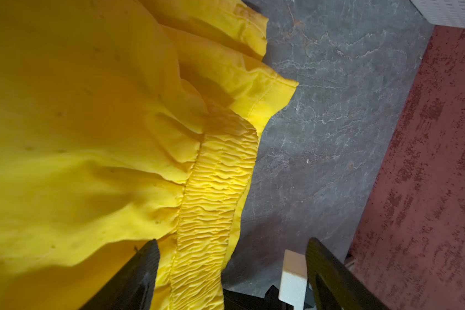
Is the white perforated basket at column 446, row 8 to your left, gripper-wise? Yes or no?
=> no
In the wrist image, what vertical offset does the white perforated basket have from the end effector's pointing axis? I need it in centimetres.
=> up 12.8cm
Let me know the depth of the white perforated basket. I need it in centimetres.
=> 25.2cm
